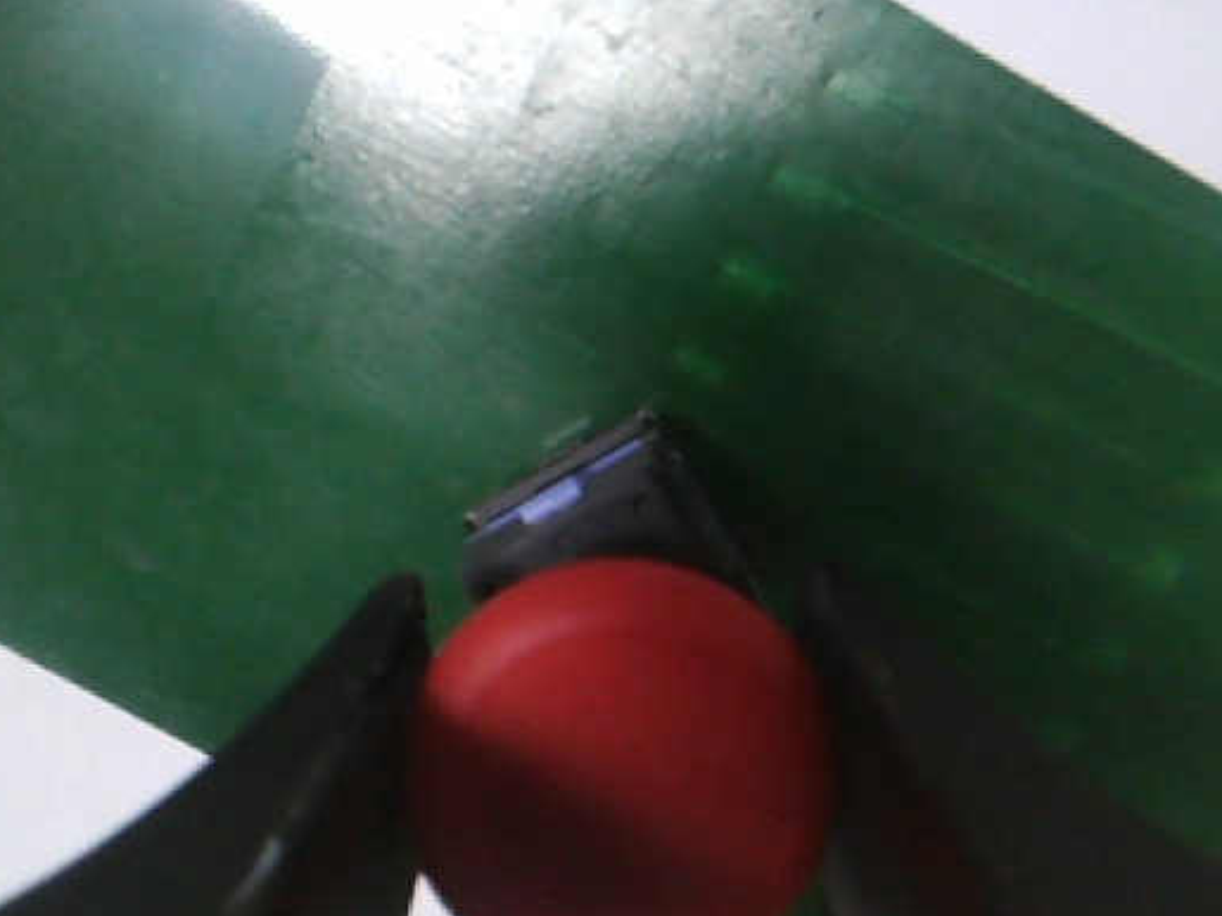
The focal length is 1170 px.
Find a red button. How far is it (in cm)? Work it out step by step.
Pixel: (622, 741)
Endpoints: (414, 749), (826, 749)
Apparent size = 826 - 414 = 412 px
Real size ≈ 3.3 cm
Distance = focal length · real size / apparent size = 1170 · 3.3 / 412 = 9.4 cm
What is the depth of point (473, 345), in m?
0.171
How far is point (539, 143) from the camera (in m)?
0.167
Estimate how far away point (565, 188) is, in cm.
16.8
